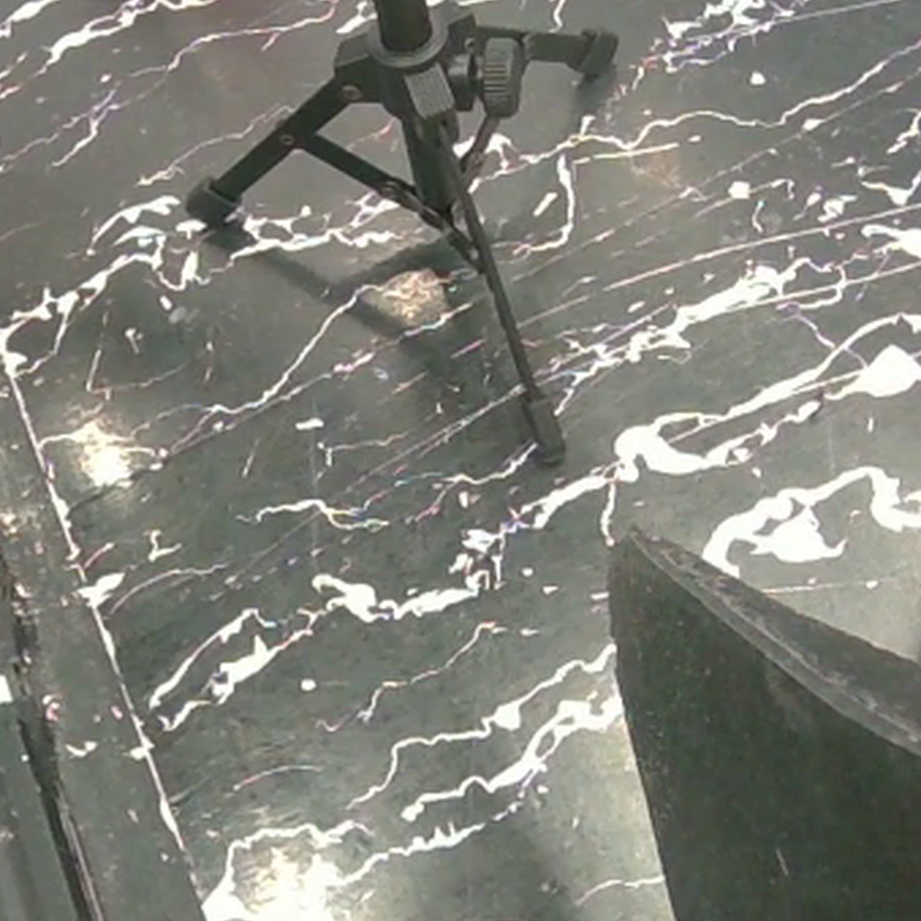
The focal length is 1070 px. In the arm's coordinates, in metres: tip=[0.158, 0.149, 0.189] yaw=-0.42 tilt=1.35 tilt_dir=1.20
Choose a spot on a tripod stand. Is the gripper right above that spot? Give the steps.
Tripod stand: pixel (411, 63)
Spot straight below the gripper: (440, 766)
Offset right in the picture ≈ 0.013 m (measured parallel to the ground, though from here the point appears left of the landing spot)
Offset up in the picture ≈ 0.161 m
Picture right, in the arm's axes = (cos(yaw), sin(yaw)) = (cos(-0.42), sin(-0.42)) = (0.913, -0.408)
Picture up, in the arm's axes = (-sin(yaw), cos(yaw)) = (0.408, 0.913)
Move = offset right × picture right + offset up × picture up = 0.013 × (0.913, -0.408) + 0.161 × (0.408, 0.913) = (0.078, 0.142) m
New position = tip + move = (0.158, 0.149) + (0.078, 0.142) = (0.236, 0.291) m
Distance to move = √(0.078² + 0.142²) = 0.162 m
Lined up (within 0.02 m)? 0.162 ≥ 0.02, so no
